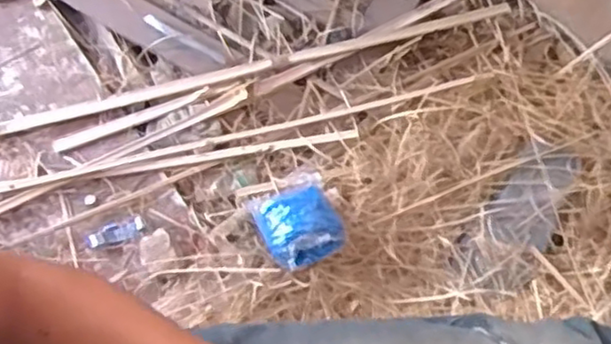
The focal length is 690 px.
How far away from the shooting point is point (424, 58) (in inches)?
43.87

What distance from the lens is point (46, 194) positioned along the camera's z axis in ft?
3.187

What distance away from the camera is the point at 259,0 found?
45.02 inches

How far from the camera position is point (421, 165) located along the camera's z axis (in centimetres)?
100.3

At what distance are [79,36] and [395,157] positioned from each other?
0.531m

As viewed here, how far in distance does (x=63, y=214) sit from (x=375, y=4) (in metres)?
0.583

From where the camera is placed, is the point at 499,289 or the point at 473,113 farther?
the point at 473,113

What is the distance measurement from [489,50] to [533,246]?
1.087 feet

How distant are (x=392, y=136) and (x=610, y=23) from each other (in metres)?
0.367

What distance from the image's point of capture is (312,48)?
1.077 metres

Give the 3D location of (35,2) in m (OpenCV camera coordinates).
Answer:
(-0.427, -0.268, 1.086)

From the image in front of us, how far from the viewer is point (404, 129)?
3.387 ft

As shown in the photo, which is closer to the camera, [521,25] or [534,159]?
[534,159]

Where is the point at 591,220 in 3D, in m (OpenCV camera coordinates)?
(0.406, 0.068, 0.990)

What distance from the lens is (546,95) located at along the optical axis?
42.81 inches

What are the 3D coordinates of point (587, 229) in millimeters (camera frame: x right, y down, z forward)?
(397, 81, 985)

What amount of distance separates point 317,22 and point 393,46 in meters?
0.137

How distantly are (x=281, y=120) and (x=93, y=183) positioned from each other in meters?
0.289

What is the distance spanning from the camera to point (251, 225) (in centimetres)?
98.1

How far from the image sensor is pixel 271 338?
23.73 inches

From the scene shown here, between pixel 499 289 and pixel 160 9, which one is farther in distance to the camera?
pixel 160 9
